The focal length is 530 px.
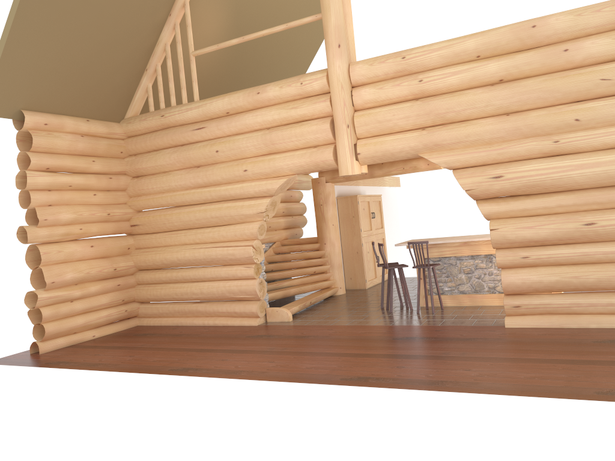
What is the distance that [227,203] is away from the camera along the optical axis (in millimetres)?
10441

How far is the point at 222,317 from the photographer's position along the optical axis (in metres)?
10.6

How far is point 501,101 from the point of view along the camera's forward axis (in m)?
7.92

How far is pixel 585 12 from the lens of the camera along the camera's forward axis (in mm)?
7372

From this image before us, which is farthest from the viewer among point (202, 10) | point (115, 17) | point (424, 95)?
point (202, 10)

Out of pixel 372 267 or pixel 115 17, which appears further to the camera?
pixel 372 267

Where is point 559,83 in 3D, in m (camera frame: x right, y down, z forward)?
(3.56, -2.08, 7.53)

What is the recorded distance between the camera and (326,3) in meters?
8.99

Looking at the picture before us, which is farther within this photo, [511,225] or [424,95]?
[424,95]

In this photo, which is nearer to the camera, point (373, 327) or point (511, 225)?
point (511, 225)

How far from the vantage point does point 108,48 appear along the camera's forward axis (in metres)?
10.2

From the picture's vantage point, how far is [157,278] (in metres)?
11.2

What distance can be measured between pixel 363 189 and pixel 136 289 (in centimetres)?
709

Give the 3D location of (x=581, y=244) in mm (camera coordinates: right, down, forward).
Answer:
(3908, 202, 7608)

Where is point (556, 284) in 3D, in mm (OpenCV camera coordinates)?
(3597, 777, 7696)

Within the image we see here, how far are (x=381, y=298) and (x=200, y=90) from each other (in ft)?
21.7

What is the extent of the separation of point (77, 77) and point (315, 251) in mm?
6454

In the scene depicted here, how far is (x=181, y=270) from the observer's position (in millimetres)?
11003

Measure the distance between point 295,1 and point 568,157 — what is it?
28.8 feet

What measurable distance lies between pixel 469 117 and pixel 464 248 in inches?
107

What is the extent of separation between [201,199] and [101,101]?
287 cm

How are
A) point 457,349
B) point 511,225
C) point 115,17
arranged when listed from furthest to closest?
point 115,17 > point 511,225 > point 457,349

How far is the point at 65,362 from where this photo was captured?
8661 millimetres
